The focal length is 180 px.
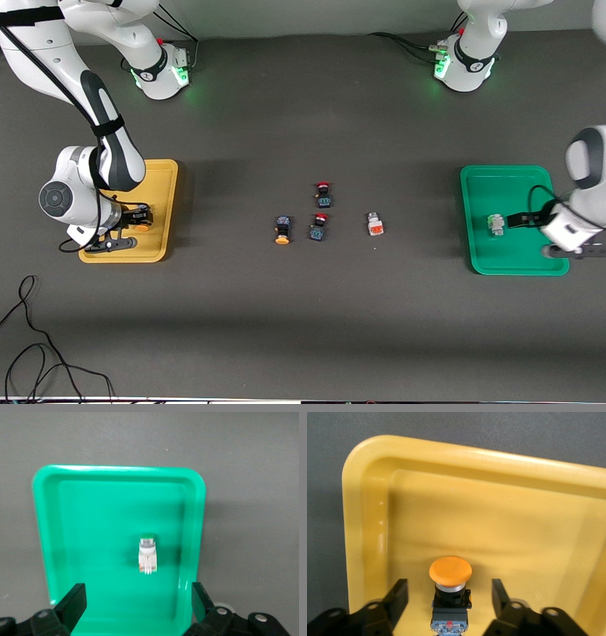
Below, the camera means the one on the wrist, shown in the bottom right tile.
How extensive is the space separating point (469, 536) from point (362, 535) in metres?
0.094

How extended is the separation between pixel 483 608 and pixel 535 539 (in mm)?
98

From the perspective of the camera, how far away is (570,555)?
18.6 cm

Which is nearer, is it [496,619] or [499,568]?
[496,619]

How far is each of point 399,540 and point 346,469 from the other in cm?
7.7

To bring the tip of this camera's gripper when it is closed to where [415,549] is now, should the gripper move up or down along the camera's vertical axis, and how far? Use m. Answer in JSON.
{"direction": "up", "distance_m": 0.035}

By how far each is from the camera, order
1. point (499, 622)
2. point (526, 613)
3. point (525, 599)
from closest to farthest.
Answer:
point (499, 622) → point (526, 613) → point (525, 599)

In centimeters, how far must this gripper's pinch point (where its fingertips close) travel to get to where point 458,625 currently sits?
4.1

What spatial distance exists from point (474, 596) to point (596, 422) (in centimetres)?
19.9

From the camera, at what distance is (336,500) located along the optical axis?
17.0 cm

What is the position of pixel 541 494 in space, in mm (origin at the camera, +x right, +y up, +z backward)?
(78, 28, -167)

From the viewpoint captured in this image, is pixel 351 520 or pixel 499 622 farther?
pixel 351 520

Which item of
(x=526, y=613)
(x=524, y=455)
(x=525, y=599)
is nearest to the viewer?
(x=526, y=613)

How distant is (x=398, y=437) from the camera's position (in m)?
0.126

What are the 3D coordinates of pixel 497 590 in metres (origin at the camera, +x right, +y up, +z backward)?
(0.029, -0.048, -0.132)

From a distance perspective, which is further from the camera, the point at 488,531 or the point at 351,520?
the point at 488,531

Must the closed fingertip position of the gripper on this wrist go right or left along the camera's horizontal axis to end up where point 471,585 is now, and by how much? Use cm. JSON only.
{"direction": "right", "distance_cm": 2.6}

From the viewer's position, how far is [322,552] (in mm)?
186

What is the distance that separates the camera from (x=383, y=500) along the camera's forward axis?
6.16 inches

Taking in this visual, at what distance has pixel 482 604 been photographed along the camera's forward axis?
20.3 cm

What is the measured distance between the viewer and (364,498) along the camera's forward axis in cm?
13.7

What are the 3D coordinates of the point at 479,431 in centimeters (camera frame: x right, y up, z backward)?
(1.8, 7.9, -15.3)

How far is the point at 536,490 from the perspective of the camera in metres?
0.165

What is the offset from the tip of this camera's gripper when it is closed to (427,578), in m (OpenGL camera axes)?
(-0.022, 0.002, -0.028)

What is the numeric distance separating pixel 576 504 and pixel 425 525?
0.477 feet

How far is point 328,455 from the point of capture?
158 mm

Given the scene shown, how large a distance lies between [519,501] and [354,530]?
144 millimetres
